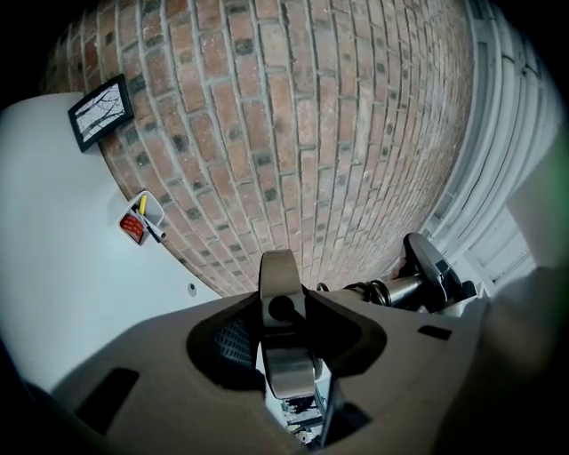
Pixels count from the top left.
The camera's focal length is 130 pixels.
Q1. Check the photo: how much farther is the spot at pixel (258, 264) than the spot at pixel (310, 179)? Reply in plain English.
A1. Estimated 0.218 meters.

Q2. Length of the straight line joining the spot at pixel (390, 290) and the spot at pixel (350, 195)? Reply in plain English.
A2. It's about 0.402 meters.

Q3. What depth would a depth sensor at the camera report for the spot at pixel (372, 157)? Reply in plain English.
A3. Approximately 0.367 meters.

